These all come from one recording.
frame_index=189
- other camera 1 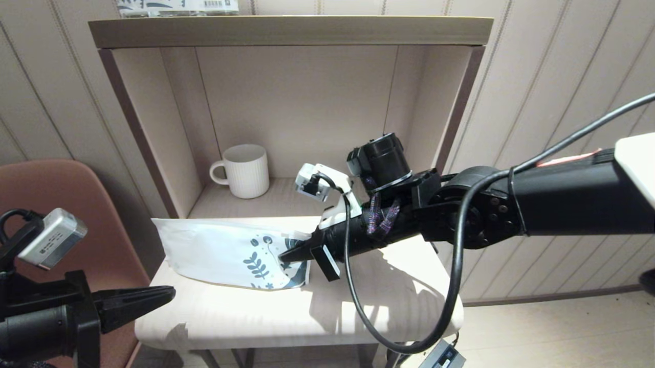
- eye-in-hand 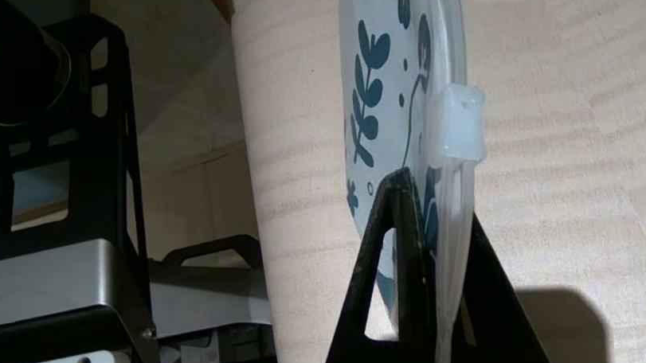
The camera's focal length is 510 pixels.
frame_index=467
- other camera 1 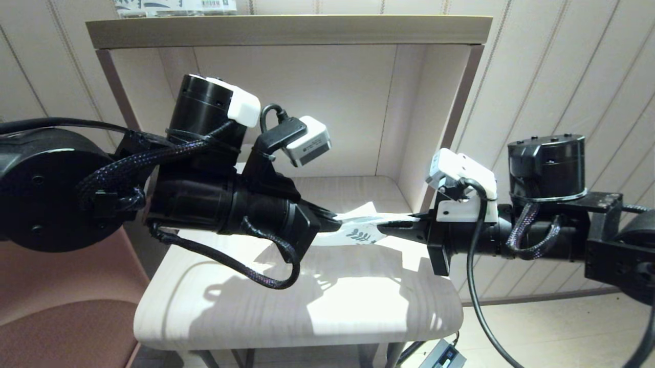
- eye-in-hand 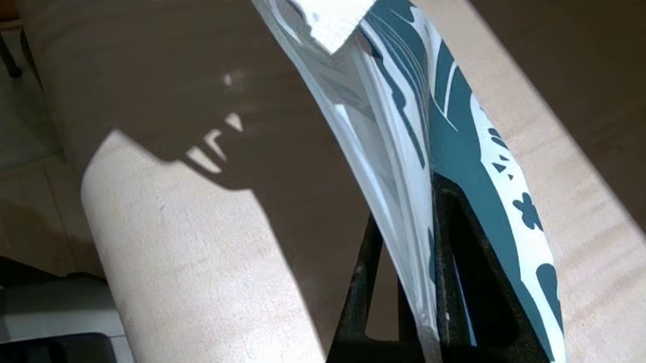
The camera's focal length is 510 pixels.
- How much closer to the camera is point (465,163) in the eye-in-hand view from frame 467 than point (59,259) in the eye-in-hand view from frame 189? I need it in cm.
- 27.1 centimeters
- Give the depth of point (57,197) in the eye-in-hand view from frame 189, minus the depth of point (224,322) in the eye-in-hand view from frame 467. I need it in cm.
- 27.0 centimeters
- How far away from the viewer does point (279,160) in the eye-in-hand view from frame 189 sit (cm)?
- ~19.8 centimeters
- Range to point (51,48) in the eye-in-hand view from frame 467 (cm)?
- ~25.4 centimeters
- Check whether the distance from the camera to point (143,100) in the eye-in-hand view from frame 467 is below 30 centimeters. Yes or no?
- yes
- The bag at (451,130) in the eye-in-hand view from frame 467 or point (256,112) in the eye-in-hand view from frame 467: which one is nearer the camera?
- the bag at (451,130) in the eye-in-hand view from frame 467
